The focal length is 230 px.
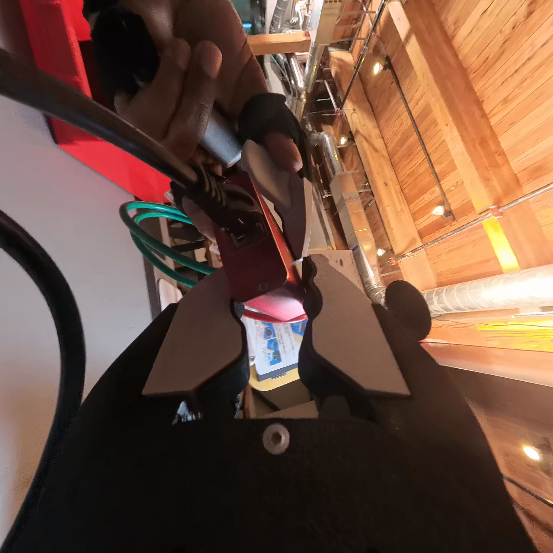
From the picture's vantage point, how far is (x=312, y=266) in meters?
0.118

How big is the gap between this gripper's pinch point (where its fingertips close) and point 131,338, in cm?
30.5

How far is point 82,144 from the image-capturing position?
26.5 cm

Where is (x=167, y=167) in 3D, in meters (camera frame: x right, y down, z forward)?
(-0.032, -0.032, 0.068)

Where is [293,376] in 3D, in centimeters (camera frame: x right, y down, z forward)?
(3.8, 23.2, 53.8)

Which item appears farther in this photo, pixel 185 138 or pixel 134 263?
pixel 134 263

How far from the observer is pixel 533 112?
189.1 cm

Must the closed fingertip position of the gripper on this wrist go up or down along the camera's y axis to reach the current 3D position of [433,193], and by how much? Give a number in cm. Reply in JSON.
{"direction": "up", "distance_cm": 103.8}

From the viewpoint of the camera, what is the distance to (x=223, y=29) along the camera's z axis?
132 millimetres

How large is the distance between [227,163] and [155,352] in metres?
0.146

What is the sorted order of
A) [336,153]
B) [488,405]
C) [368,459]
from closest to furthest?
[368,459] < [488,405] < [336,153]

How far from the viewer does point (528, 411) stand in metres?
2.339

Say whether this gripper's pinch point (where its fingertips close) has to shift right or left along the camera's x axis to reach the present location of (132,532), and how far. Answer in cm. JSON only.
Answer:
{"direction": "left", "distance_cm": 2.3}

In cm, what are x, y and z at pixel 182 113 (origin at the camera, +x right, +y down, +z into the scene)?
(-5.3, -9.2, 13.1)

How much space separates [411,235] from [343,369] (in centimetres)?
374.9

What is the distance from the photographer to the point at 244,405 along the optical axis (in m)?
1.674

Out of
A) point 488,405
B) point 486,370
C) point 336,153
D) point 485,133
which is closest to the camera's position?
point 486,370

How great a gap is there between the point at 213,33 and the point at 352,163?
200.12 inches

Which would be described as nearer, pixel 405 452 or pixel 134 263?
pixel 405 452

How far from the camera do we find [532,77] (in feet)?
6.082

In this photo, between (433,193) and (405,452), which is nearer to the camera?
(405,452)

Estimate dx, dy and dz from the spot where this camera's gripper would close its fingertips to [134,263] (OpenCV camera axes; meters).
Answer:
(-0.245, -0.014, 0.258)

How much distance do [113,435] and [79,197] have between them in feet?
1.116

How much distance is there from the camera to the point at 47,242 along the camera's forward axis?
0.730 feet

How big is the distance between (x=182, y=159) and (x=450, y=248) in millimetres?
3491

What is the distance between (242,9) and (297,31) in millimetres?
1515

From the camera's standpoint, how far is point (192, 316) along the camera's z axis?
87 mm
